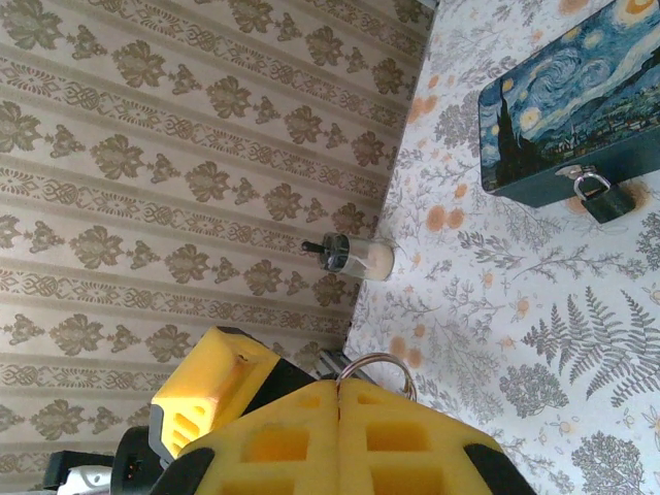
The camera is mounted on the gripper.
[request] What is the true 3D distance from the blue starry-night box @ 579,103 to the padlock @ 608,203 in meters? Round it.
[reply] 0.09
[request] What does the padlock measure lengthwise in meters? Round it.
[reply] 0.05
